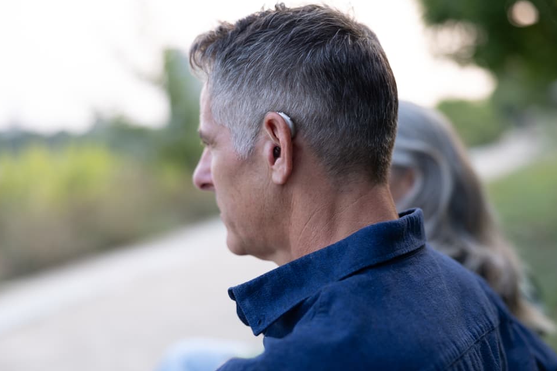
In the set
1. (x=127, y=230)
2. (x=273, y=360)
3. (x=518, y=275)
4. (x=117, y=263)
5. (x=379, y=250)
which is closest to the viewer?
(x=273, y=360)

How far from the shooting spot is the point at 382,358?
2.95 feet

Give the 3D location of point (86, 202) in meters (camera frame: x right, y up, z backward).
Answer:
(-3.35, -0.30, -10.67)

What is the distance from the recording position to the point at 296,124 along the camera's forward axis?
110cm

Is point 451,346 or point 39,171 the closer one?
point 451,346

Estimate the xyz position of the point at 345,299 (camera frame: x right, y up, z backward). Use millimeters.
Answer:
(105, -178, -944)

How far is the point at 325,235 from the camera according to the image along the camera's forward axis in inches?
44.6

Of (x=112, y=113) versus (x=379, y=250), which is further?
(x=112, y=113)

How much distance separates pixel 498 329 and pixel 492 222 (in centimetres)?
102

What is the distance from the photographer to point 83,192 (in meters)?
10.6

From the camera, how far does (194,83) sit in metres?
14.9

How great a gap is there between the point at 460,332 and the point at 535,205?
972 centimetres

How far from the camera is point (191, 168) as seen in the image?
48.1ft

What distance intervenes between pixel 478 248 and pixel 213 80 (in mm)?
1310

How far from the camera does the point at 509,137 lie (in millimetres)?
37692

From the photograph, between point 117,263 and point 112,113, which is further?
point 112,113

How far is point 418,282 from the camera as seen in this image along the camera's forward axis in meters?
1.06

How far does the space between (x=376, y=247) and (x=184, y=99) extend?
46.0ft

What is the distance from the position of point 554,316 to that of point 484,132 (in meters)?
28.7

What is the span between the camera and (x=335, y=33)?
3.70ft

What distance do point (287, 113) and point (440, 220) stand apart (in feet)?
3.97

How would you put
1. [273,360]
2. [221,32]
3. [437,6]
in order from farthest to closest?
[437,6]
[221,32]
[273,360]

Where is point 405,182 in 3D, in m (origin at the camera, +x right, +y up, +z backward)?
(0.46, 0.01, -2.20)
